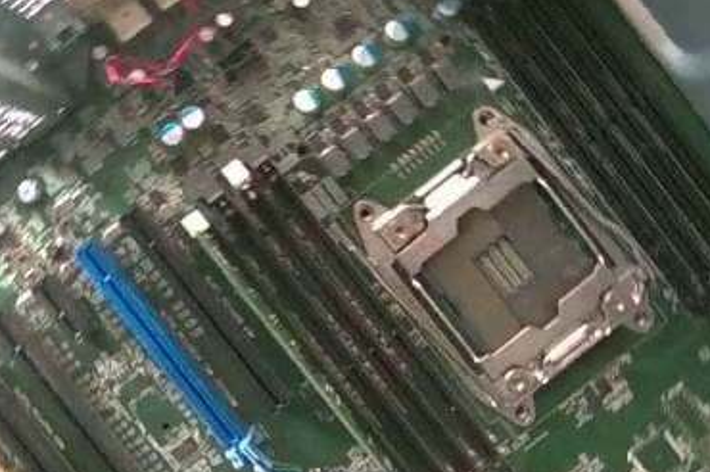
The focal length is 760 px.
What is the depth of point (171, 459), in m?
0.279
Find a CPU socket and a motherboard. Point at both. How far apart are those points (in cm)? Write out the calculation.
CPU socket: pixel (505, 263), depth: about 27.9 cm
Motherboard: pixel (421, 256), depth: about 27.0 cm
Gap across the image: about 3.3 cm
Depth gap = 27.9 - 27.0 = 0.9 cm
Distance = sqrt(gap across the image^2 + depth gap^2) = sqrt(3.3^2 + 0.9^2) = 3.4 cm
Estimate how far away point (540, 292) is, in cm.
27.6
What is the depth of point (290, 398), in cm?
27.8
